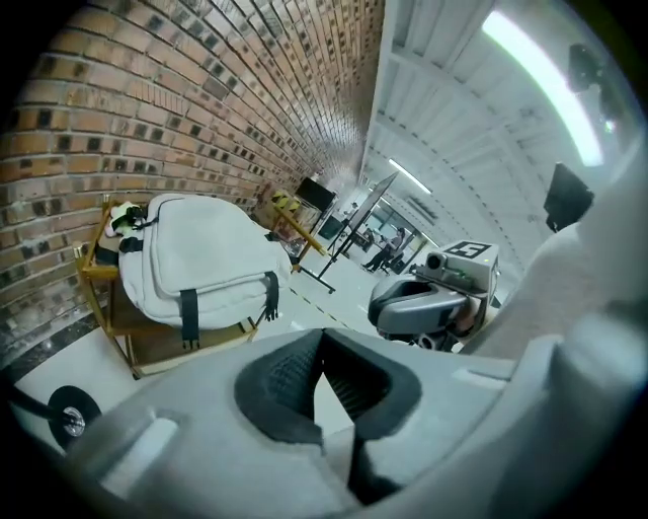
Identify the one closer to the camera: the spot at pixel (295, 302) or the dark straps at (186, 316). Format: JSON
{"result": "dark straps at (186, 316)"}
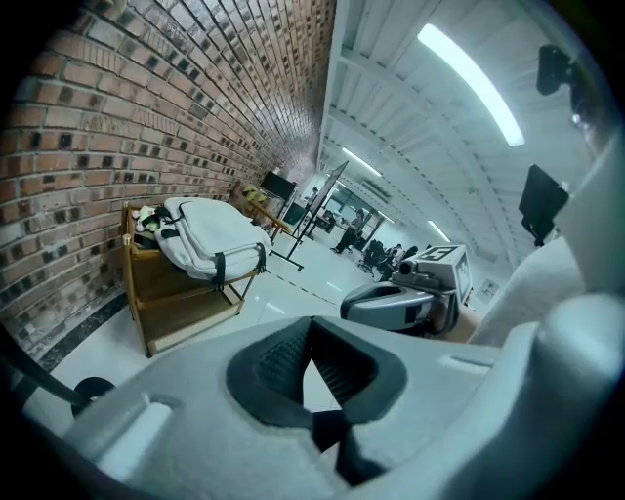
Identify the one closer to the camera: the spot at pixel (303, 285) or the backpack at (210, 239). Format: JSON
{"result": "backpack at (210, 239)"}
